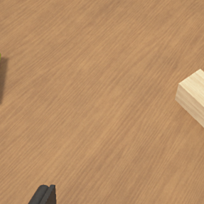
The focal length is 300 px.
Prompt: Let me know how far beyond the surface at (x=61, y=141) the surface at (x=152, y=38) sits along the viewing direction.
Response: Measured from the camera, the surface at (x=152, y=38) sits behind the surface at (x=61, y=141) by 6.9 centimetres.

Prompt: how far away is the surface at (x=72, y=101) from the camera in this shot
Response: The surface at (x=72, y=101) sits 32.7 centimetres from the camera.

Prompt: Which one is more in the foreground, the surface at (x=72, y=104) or the surface at (x=23, y=28)?
Response: Of the surface at (x=23, y=28) and the surface at (x=72, y=104), the one nearer the lens is the surface at (x=72, y=104).

Prompt: Estimate depth: the surface at (x=104, y=153).
Response: The surface at (x=104, y=153) sits 29.1 centimetres from the camera.

